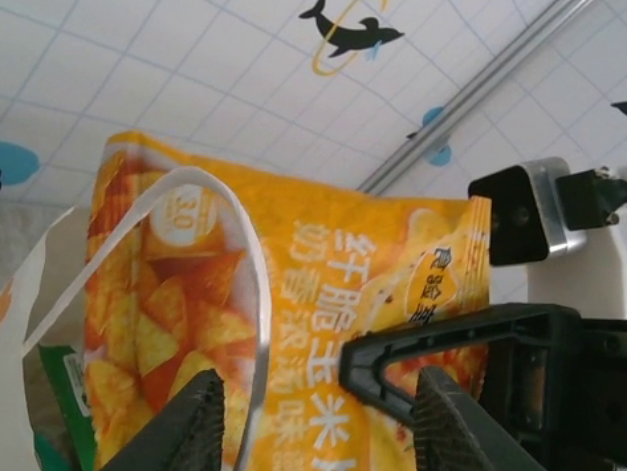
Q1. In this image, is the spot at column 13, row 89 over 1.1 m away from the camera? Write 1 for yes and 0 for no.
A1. 0

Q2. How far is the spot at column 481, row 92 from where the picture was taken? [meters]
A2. About 0.87 m from the camera.

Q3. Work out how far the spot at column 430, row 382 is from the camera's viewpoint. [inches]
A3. Depth: 3 in.

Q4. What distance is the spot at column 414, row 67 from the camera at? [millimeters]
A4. Estimated at 758 mm.

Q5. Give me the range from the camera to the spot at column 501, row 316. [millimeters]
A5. 189 mm or so.

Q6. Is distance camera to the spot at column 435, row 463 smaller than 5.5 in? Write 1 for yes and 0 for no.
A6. 1

